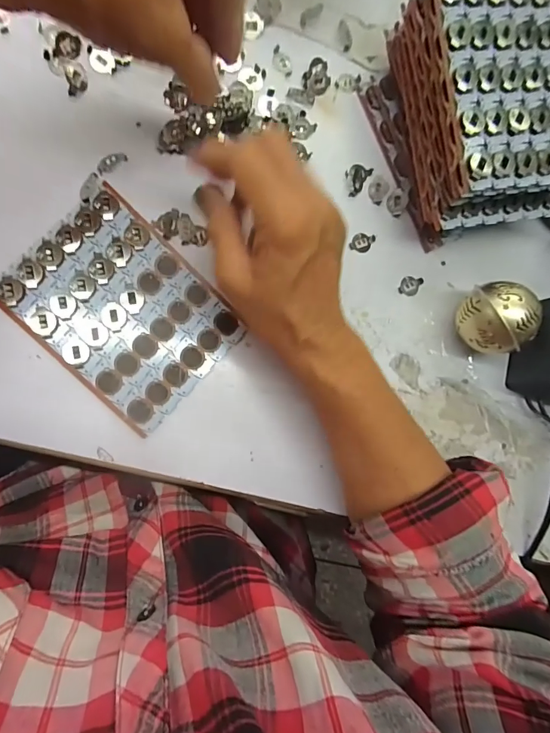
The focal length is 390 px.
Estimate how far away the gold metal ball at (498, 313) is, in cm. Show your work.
Edges: (454, 316), (542, 316)
Physical size: about 6.9 cm
Size in pixels = 542 - 454 = 88 px
Depth = focal length * physical size / size in pixels = 390 * 6.9 / 88 = 30.6 cm
